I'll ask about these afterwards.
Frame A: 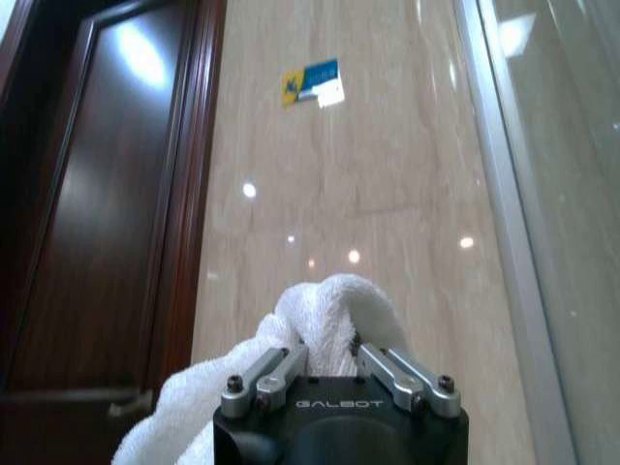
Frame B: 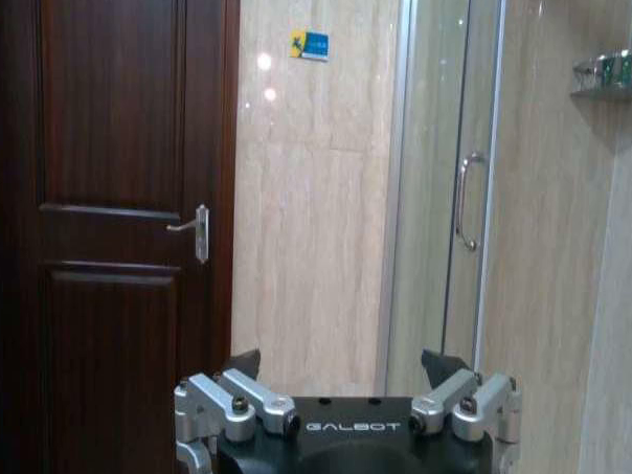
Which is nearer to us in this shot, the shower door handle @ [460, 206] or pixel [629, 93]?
shower door handle @ [460, 206]

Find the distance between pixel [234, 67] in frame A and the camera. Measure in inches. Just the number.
38.5

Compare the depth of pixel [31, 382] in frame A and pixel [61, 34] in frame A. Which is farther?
pixel [61, 34] in frame A

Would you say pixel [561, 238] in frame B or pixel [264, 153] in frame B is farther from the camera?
pixel [561, 238] in frame B

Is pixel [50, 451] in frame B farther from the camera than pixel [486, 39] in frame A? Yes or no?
yes

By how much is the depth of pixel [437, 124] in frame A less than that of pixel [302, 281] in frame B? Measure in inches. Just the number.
18.6

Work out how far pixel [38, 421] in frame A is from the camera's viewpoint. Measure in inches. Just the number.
33.4

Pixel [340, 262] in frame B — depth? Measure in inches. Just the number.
46.8

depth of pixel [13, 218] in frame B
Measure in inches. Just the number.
44.5

